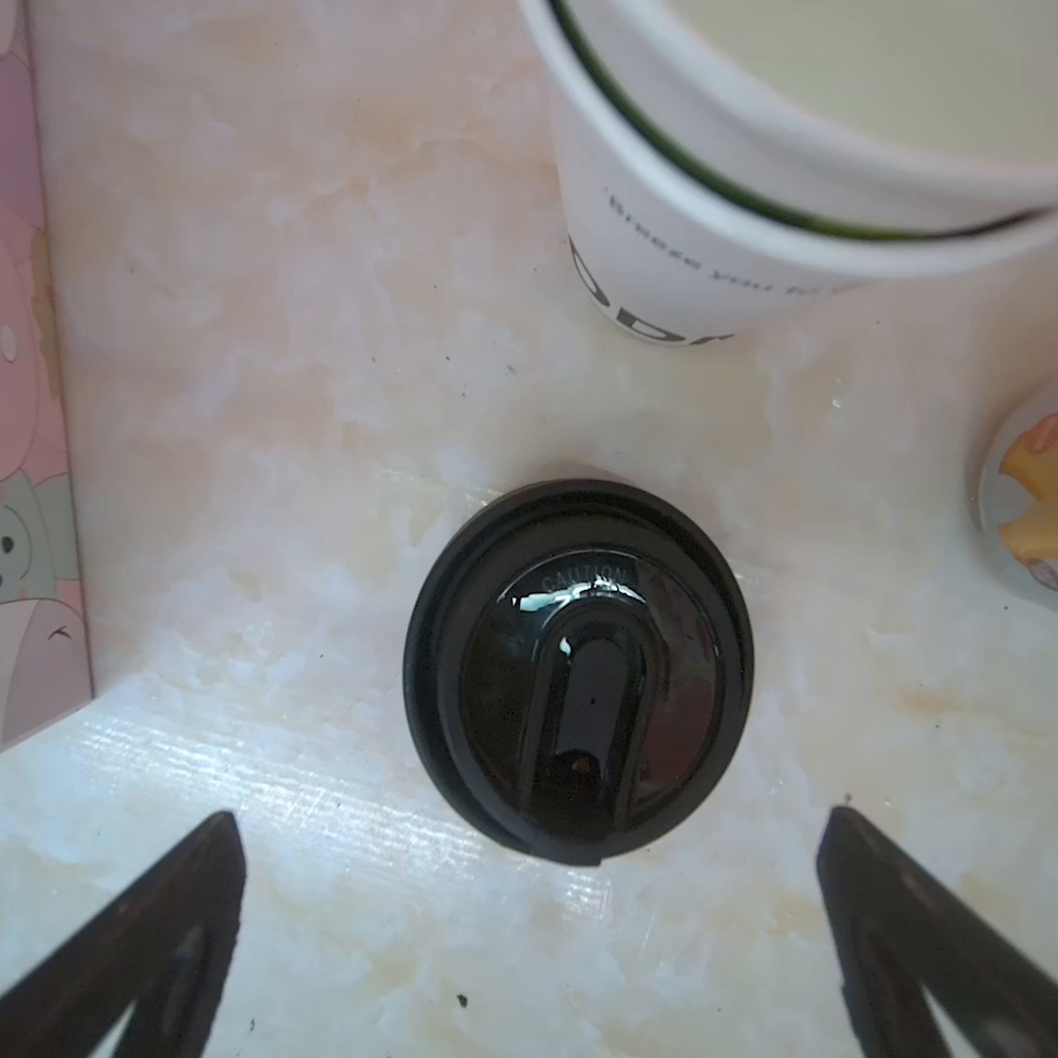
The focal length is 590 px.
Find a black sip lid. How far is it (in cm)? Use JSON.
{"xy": [582, 651], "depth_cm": 13.7}
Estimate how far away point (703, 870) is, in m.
0.18
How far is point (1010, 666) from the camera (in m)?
0.18
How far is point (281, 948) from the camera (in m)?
0.19
